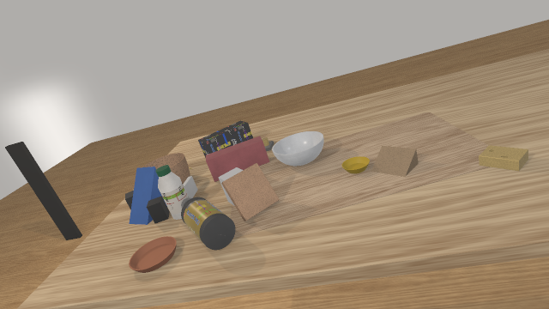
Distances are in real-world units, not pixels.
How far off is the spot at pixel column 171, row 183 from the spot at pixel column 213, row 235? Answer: 199 mm
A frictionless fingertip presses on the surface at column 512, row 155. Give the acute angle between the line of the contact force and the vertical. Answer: 2°
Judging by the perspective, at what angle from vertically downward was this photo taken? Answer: 68°
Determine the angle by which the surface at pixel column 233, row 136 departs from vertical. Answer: 0°
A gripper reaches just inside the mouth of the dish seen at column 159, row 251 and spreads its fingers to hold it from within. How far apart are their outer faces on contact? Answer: 88 mm
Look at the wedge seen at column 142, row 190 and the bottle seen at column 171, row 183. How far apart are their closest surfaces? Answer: 48 mm
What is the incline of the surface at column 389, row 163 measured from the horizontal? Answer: 31°
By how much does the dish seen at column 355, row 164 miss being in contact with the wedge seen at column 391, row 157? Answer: 10 mm
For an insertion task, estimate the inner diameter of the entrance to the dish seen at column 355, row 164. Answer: 56 mm
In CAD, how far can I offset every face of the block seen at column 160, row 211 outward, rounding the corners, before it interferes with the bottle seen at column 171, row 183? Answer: 10 mm
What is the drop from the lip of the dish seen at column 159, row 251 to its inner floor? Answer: 12 mm
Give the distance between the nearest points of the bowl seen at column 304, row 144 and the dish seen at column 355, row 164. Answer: 75 mm
